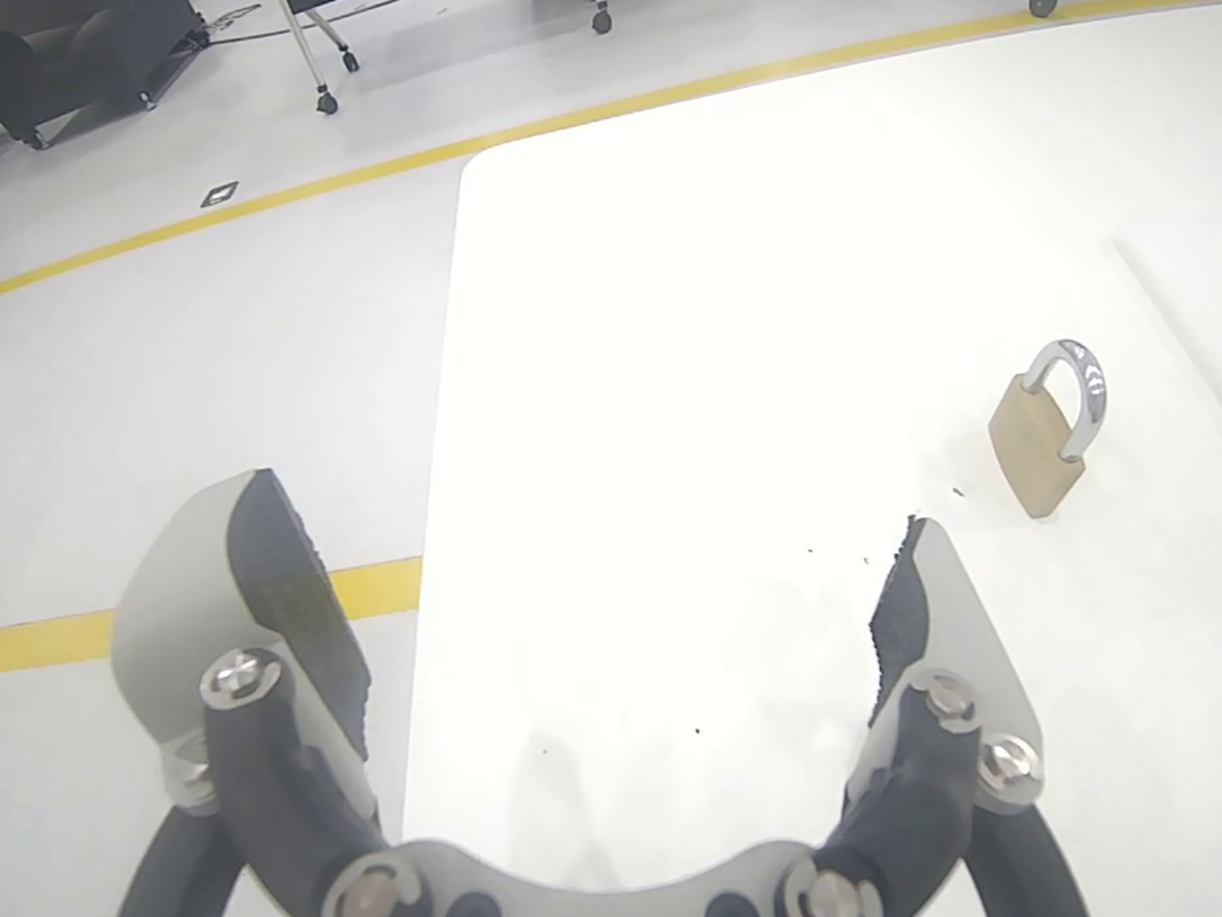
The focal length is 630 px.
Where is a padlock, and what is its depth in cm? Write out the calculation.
Position in the image: (1044, 433)
Endpoints: (1000, 401), (1089, 446)
Size in pixels = √((1089 − 1000)² + (446 − 401)²) = 100 px
Real size ≈ 3.5 cm
Distance from the camera = focal length × real size ÷ size in pixels = 630 × 3.5 ÷ 100 = 22.1 cm
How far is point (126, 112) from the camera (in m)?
2.826
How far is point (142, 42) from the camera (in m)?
2.671
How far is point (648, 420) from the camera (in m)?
0.286
